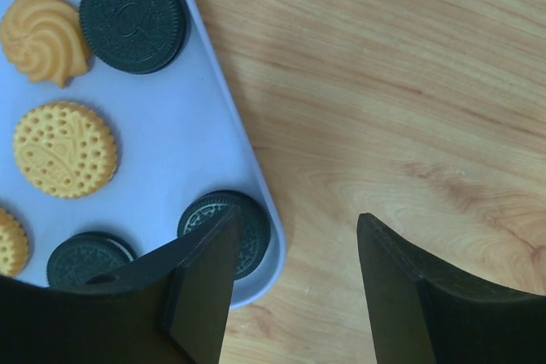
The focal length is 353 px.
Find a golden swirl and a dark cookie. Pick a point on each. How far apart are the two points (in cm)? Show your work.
Golden swirl: pixel (44, 39), depth ≈ 15.8 cm
Dark cookie: pixel (251, 230), depth ≈ 17.7 cm
Gap in the image plane ≈ 12.8 cm
Depth gap = 17.7 − 15.8 = 1.9 cm
Total distance = √(gap in the image plane² + depth gap²) = √(12.8² + 1.9²) = 12.9 cm
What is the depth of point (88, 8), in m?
0.156
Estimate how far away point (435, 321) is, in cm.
6.2
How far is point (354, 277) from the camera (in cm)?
19.6
